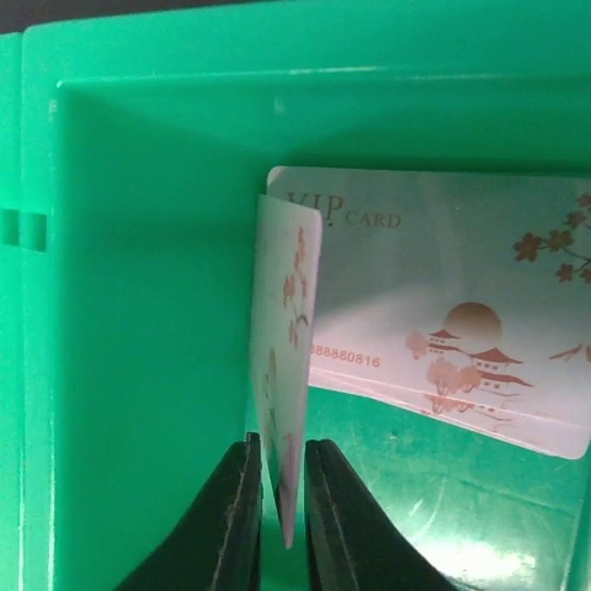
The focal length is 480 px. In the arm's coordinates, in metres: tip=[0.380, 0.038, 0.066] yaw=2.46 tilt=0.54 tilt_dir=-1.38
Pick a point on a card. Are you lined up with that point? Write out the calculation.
Card: at (474, 288)
Spot straight below the gripper: (344, 402)
Offset right in the picture: about 0.033 m
Offset up in the picture: about 0.033 m
Picture right, in the arm's axes = (cos(yaw), sin(yaw)) = (cos(2.46), sin(2.46)) = (-0.777, 0.630)
Picture up, in the arm's axes = (-sin(yaw), cos(yaw)) = (-0.630, -0.777)
Move = offset right * picture right + offset up * picture up = 0.033 * (-0.777, 0.630) + 0.033 * (-0.630, -0.777) = (-0.046, -0.005) m
Target = tip + move = (0.380, 0.038) + (-0.046, -0.005) = (0.334, 0.033) m
Distance to move = sqrt((-0.046)^2 + (-0.005)^2) = 0.046 m
Lined up (within 0.02 m)? 0.046 >= 0.02, so no
